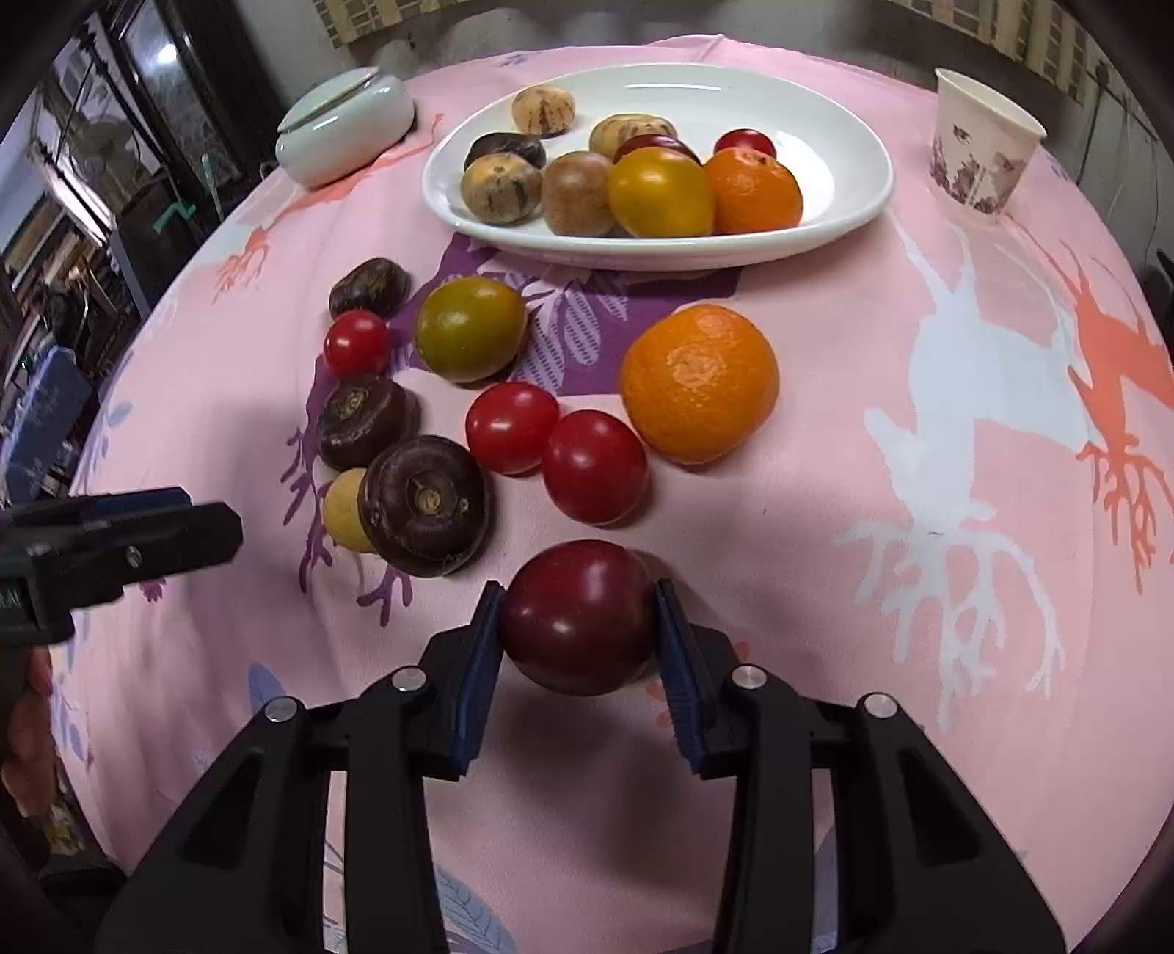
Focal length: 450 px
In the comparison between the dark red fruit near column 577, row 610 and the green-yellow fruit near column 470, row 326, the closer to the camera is the dark red fruit.
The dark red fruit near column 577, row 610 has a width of 38mm.
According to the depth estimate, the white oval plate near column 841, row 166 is 172mm from the camera.
